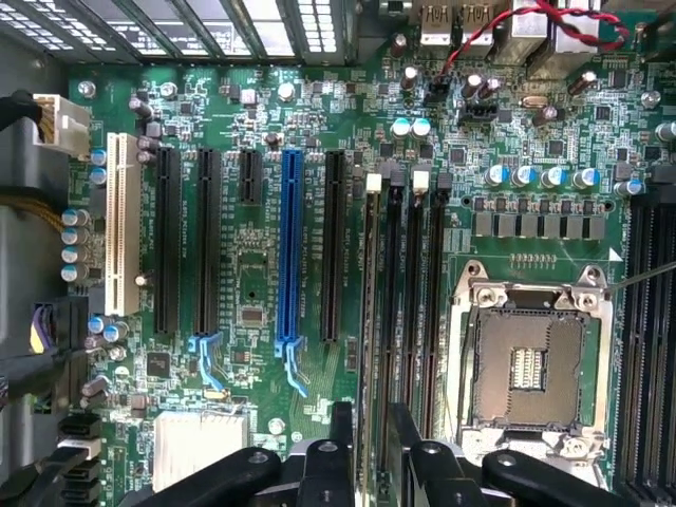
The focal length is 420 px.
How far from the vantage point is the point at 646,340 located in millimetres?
196

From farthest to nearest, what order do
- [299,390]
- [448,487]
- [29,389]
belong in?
[299,390]
[29,389]
[448,487]

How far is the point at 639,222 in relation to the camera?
19.1 cm

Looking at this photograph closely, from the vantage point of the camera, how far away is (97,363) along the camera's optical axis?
0.21m

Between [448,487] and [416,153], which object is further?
[416,153]

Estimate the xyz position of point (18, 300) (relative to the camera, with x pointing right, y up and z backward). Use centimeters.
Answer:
(-14.7, -1.9, -19.0)

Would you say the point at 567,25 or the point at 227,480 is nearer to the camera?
the point at 227,480

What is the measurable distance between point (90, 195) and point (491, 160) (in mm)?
197

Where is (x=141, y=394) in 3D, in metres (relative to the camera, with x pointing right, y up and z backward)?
(-0.100, -0.070, -0.211)

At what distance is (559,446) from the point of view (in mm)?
199

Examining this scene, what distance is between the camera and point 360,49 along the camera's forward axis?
200 mm

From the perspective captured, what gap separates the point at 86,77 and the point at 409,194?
0.17m

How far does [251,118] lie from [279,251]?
0.219 feet

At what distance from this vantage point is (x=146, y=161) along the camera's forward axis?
19.6 centimetres

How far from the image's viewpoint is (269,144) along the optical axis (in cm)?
20.3

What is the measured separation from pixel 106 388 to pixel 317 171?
0.15 m

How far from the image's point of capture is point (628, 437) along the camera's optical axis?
0.20 meters

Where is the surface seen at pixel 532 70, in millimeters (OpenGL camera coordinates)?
(91, 87, -190)

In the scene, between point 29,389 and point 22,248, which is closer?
point 29,389

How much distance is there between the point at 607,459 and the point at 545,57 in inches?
7.54

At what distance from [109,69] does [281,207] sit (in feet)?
0.37

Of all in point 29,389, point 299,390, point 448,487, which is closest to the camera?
point 448,487

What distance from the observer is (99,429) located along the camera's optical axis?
21.3 cm
